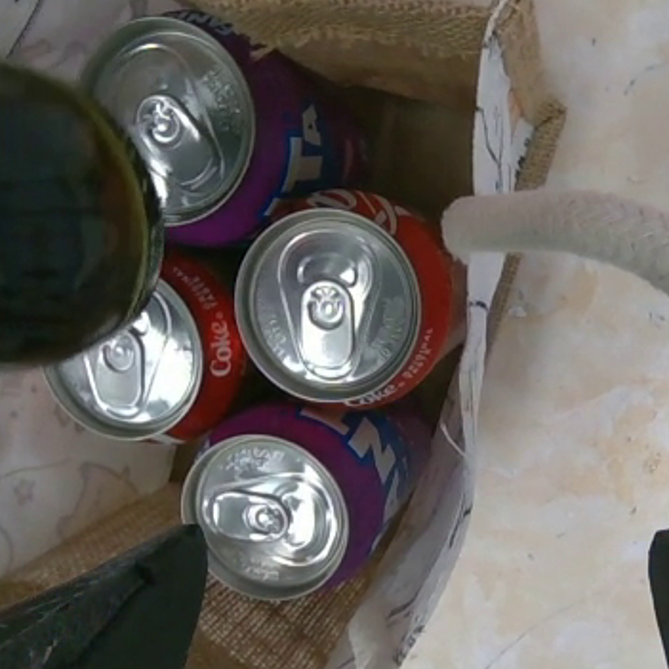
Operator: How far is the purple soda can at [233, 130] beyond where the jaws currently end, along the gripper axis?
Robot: 4.5 inches
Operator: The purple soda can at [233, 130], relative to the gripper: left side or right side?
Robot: left
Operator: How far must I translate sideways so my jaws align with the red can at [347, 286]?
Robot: 0.9 inches left
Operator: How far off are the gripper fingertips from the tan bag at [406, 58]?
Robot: 5.2 inches
